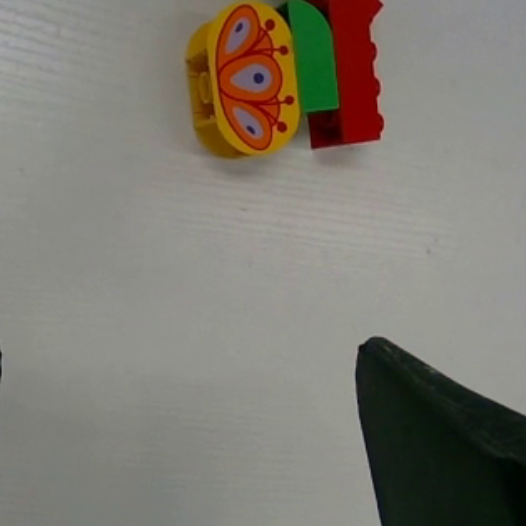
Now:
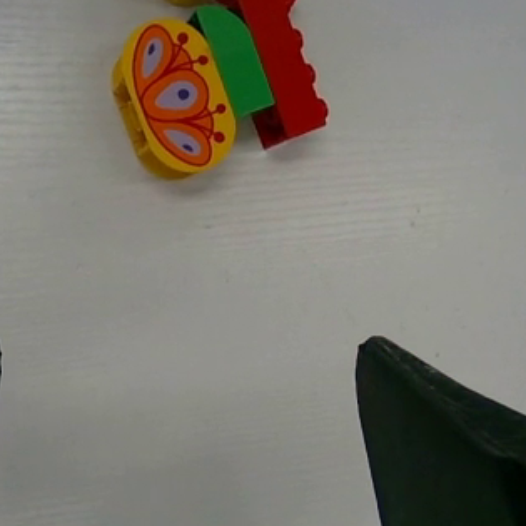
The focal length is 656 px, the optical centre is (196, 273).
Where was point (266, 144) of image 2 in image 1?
[315, 144]
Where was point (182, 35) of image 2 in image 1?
[270, 22]
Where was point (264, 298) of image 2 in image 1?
[280, 289]
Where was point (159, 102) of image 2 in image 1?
[234, 80]
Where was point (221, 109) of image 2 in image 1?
[289, 100]
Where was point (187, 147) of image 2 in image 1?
[250, 129]
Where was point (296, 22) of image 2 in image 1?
[374, 35]
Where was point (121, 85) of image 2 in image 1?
[199, 55]
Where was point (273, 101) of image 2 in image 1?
[337, 104]
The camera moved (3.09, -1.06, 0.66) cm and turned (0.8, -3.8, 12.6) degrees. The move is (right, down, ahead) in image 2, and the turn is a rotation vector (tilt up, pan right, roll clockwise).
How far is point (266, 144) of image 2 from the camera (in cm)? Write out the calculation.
In image 1: (315, 144)
Lens distortion: small
With the camera's turn undone = (315, 144) rotated by (-0.8, 3.8, -12.6) degrees = (329, 124)
Shift in x = 329 - 266 = 63 px
Pixels from centre = 329 - 196 = 133 px
Depth = (focal length · move right - pixels from centre · move ahead) / shift = (656 · 3.09 - 133 · 0.66) / 63 = (2027.04 - 87.78) / 63 = 1939.26 / 63 = 30.8 cm
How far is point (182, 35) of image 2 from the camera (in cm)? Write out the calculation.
In image 1: (270, 22)
Lens distortion: small
With the camera's turn undone = (270, 22) rotated by (-0.8, 3.8, -12.6) degrees = (258, 16)
Shift in x = 258 - 182 = 76 px
Pixels from centre = 258 - 196 = 62 px
Depth = (focal length · move right - pixels from centre · move ahead) / shift = (656 · 3.09 - 62 · 0.66) / 76 = (2027.04 - 40.92) / 76 = 1986.12 / 76 = 26.1 cm
